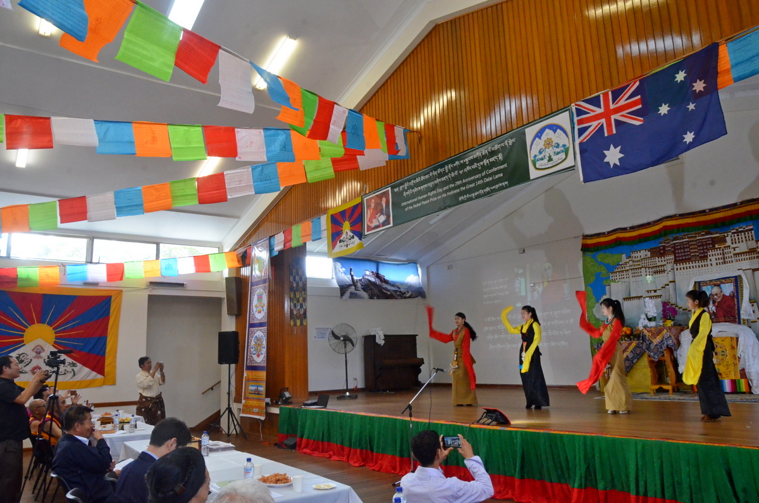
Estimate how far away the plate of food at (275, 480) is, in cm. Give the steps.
Edges: (258, 480), (291, 478)
Real size ≈ 19.2 cm
Apparent size = √((291 - 258)² + (480 - 478)²) = 33 px
Focal length ≈ 520 px
Distance from the camera = focal length × real size / apparent size = 520 × 19.2 / 33 = 302.5 cm
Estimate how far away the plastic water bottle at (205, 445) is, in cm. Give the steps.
Edges: (204, 430), (205, 456)
Real size ≈ 20.8 cm
Apparent size = √((205 - 204)² + (456 - 430)²) = 26 px
Distance from the camera = focal length × real size / apparent size = 520 × 20.8 / 26 = 416.0 cm
